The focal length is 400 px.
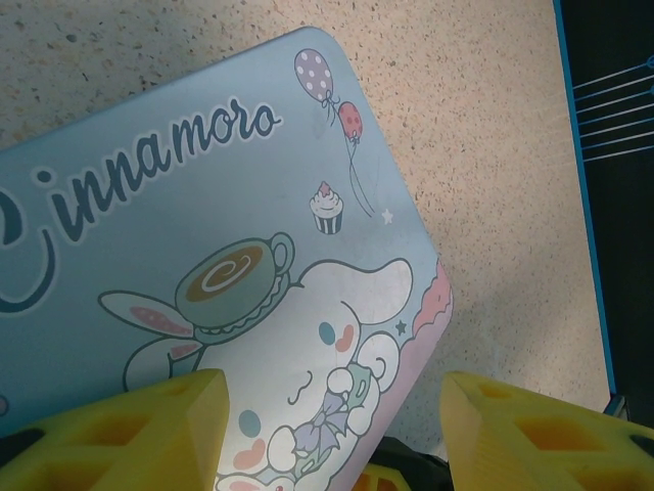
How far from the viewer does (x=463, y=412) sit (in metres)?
0.078

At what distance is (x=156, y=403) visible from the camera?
7.3cm

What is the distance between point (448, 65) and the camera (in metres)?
0.337

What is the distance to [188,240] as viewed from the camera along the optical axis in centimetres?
9.5

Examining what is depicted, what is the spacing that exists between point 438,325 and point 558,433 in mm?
88

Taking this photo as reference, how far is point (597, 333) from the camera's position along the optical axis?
0.547m

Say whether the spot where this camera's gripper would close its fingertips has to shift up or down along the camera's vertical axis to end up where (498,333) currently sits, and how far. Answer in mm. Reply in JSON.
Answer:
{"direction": "down", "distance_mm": 46}

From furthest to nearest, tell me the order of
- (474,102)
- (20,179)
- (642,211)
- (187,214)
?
1. (642,211)
2. (474,102)
3. (187,214)
4. (20,179)

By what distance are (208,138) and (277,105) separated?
0.025 m

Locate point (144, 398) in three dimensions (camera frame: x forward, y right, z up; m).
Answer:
(0.075, -0.035, -0.029)

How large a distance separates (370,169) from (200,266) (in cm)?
6.9

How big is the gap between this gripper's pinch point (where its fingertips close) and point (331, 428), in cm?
3.5

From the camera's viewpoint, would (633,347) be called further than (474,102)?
Yes

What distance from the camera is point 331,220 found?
0.125 m

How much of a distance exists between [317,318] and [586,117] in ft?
2.127

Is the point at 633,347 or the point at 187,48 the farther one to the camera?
the point at 633,347

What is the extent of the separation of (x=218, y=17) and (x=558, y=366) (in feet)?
1.550

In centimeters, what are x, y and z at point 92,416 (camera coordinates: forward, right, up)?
(6.9, -4.1, -3.0)

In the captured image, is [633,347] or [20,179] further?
[633,347]

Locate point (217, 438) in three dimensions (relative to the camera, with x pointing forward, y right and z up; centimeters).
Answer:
(8.8, -2.4, -4.3)

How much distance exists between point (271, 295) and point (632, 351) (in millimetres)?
695

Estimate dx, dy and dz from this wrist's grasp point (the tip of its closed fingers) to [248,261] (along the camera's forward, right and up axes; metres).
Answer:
(0.013, -0.022, 0.030)

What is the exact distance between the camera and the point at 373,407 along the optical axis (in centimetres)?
13.3

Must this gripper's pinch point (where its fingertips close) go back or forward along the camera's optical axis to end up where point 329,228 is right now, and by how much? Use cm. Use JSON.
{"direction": "forward", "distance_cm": 3.1}

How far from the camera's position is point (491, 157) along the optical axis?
1.231 ft

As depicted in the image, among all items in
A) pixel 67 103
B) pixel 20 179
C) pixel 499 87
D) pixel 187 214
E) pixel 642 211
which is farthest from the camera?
pixel 642 211

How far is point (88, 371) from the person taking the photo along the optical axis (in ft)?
0.263
